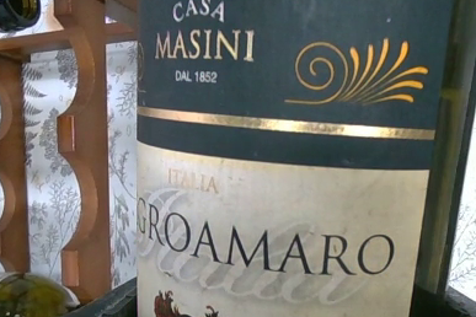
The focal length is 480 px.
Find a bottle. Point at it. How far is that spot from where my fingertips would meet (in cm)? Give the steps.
Where the fingertips would meet: pixel (287, 286), depth ≈ 14.9 cm
Bottle: pixel (309, 53), depth ≈ 7.5 cm
Forward = object depth - fingertip depth = 7.5 - 14.9 = -7.4 cm
Right of the fingertips ≈ 0.4 cm
Down from the fingertips ≈ -4.6 cm
Distance = √(forward² + right² + down²) = √((-7.4)² + 0.4² + (-4.6)²) = 8.7 cm
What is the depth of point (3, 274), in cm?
36.3
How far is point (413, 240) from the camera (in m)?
0.089
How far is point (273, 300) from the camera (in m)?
0.085
